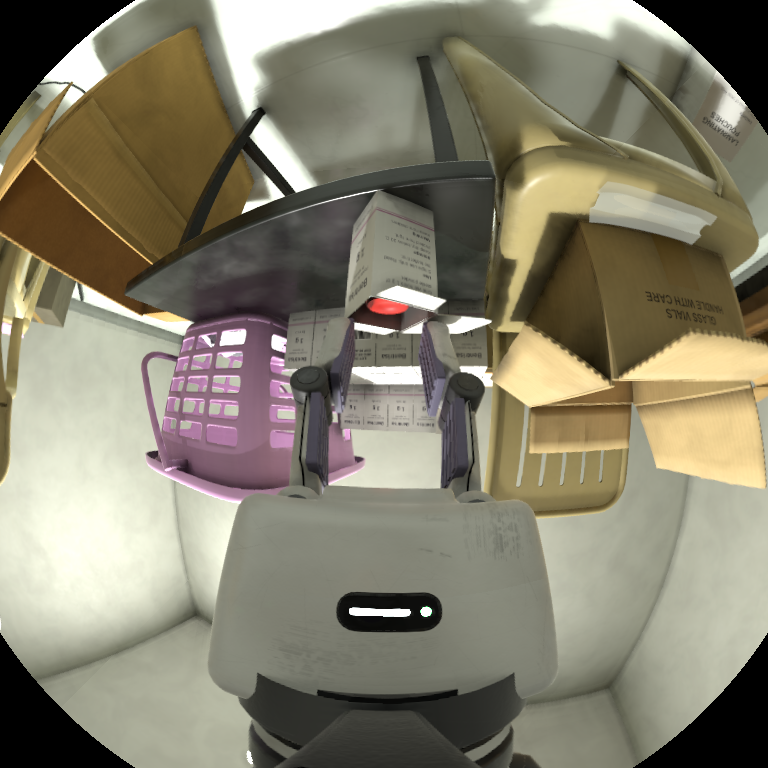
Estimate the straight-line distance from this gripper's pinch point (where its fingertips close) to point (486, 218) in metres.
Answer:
0.10

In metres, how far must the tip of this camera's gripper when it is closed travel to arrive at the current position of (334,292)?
0.15

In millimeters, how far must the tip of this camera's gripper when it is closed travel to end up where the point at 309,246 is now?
110

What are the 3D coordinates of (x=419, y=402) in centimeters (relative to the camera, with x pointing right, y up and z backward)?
(5.0, -2.6, -38.7)

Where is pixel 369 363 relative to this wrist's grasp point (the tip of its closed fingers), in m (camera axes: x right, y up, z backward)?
(-0.016, 0.006, -0.141)

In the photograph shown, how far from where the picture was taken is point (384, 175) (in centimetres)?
12.2

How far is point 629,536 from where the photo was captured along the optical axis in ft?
2.78

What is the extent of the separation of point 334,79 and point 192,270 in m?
0.46

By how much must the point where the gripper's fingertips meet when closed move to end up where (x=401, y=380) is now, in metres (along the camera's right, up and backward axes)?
(0.021, -0.010, -0.223)

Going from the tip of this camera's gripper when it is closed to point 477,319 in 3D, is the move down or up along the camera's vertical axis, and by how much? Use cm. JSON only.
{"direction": "up", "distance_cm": 2.2}

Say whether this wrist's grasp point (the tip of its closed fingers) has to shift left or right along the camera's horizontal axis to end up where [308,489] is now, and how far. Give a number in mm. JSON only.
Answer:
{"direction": "left", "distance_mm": 22}

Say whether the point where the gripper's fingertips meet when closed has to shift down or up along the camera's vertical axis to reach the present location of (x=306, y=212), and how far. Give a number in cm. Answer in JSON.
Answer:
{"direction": "up", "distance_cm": 9.0}

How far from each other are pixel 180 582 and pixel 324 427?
9.223 ft

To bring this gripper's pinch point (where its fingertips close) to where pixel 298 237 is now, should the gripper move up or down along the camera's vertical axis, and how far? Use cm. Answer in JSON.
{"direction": "up", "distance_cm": 8.7}

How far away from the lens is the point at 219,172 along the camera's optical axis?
279 millimetres

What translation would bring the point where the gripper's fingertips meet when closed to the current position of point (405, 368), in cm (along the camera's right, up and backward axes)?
(2.0, 0.1, -14.0)

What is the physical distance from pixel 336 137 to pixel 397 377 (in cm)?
54.1

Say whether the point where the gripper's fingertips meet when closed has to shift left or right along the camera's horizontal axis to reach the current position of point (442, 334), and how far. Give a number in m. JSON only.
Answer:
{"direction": "right", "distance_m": 0.026}

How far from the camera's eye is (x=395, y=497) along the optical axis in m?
0.06

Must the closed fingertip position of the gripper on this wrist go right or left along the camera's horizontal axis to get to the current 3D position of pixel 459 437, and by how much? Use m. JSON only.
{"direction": "right", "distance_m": 0.022}
